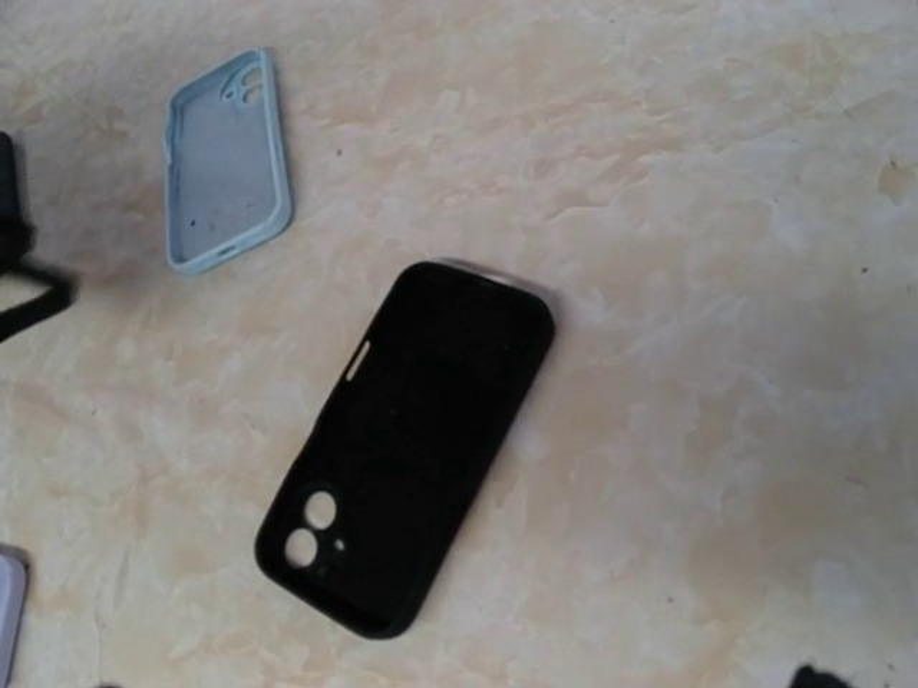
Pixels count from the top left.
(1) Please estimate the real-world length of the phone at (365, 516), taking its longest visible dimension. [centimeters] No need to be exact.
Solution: Around 15 cm long.
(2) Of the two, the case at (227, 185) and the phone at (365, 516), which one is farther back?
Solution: That's the case.
